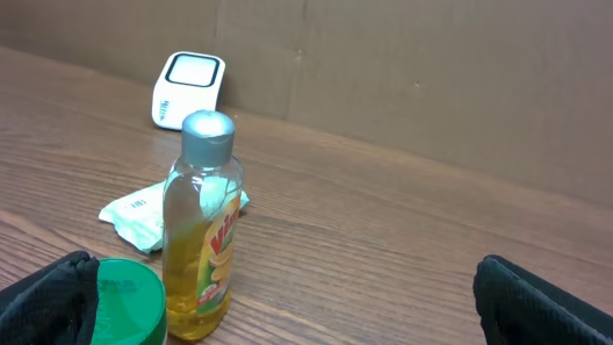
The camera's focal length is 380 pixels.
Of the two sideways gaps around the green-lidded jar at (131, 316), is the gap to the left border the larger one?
No
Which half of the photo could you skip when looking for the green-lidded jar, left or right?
Right
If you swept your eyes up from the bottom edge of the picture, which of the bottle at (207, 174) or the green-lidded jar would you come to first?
The green-lidded jar
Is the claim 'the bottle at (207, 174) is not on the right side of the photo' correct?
Yes
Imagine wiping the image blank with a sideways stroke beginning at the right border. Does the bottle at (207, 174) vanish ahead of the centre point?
No
